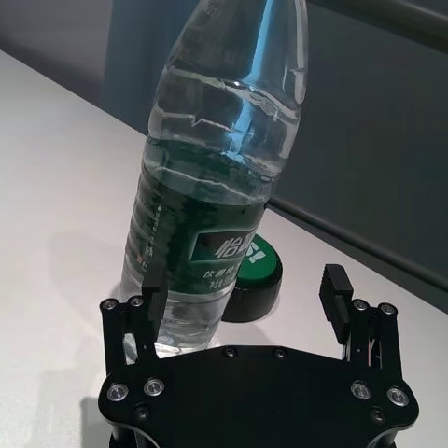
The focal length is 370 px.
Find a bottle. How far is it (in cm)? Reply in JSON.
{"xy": [210, 187], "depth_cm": 15.0}
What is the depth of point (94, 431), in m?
0.180
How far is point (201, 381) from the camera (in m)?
0.106
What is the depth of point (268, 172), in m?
0.155
